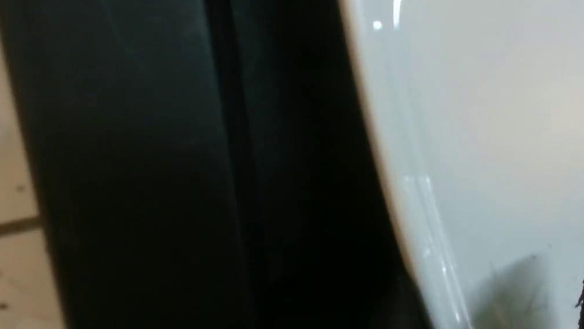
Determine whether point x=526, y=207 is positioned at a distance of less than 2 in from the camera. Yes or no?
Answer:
no
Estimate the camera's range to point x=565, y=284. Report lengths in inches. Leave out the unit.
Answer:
5.2
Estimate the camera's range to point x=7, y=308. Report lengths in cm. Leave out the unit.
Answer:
9.3
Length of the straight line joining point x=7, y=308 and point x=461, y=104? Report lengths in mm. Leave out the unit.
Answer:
105
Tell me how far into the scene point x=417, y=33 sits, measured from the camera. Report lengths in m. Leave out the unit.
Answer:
0.124
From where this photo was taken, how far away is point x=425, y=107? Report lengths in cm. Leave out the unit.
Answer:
12.6
